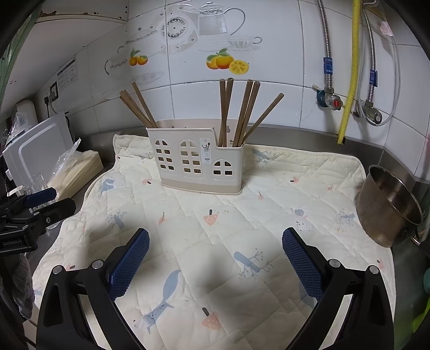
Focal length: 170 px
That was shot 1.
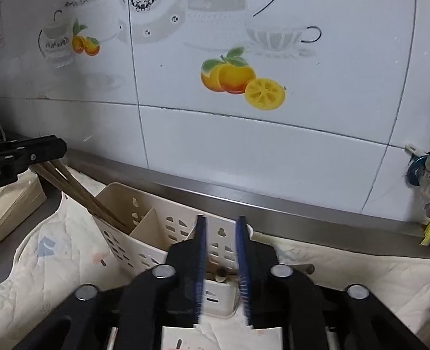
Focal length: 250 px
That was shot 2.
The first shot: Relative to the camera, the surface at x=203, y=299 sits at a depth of 18 cm.
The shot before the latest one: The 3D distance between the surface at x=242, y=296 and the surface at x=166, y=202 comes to 23 cm.
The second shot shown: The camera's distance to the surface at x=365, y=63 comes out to 20 cm.
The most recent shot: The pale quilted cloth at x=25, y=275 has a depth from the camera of 33 cm.
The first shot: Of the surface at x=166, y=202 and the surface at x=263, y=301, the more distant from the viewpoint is the surface at x=166, y=202.
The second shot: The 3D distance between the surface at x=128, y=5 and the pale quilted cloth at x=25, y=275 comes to 46 cm.
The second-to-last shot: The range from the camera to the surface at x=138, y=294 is 18 cm.
